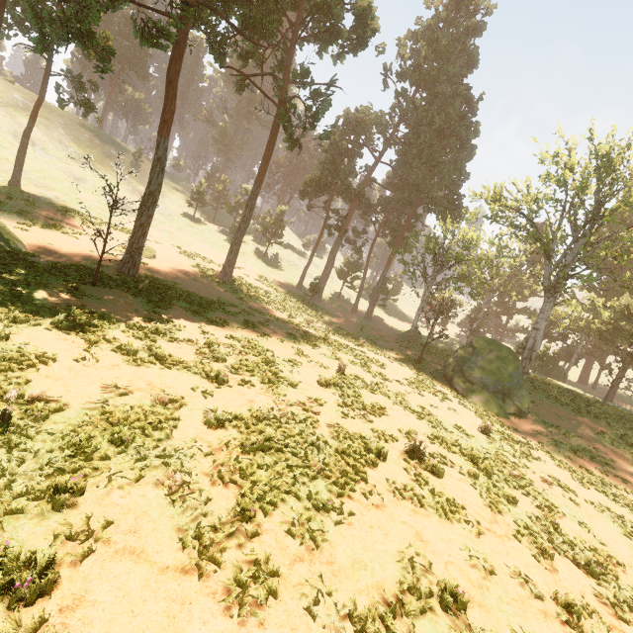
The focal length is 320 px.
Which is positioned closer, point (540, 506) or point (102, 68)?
point (540, 506)

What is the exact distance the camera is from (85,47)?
16906 millimetres

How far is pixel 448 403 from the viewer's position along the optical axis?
19.8 meters

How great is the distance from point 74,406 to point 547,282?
33.4 m

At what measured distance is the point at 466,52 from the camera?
36.5m

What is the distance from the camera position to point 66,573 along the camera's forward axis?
426cm

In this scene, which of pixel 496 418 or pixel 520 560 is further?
pixel 496 418

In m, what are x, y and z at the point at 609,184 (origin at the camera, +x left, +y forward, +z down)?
(-21.30, 22.98, -9.59)

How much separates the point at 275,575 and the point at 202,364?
7829 millimetres

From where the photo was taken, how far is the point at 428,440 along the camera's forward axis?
13016 mm

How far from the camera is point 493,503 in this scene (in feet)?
33.1

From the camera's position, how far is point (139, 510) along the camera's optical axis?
5473 mm

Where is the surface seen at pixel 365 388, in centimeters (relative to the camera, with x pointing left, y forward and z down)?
(-253, 1633, 370)

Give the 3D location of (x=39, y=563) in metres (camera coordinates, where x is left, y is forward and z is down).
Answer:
(3.59, 4.09, 3.19)

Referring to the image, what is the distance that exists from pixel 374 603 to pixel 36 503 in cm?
578

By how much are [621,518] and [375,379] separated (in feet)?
38.9

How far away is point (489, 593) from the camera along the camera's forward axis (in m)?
6.65

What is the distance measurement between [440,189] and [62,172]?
151ft

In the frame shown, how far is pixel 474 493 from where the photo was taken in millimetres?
10445

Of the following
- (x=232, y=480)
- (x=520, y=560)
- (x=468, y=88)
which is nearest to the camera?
(x=232, y=480)

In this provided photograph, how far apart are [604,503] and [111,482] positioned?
64.9ft

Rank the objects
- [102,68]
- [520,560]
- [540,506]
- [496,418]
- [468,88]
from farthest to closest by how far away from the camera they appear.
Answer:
[468,88], [496,418], [102,68], [540,506], [520,560]
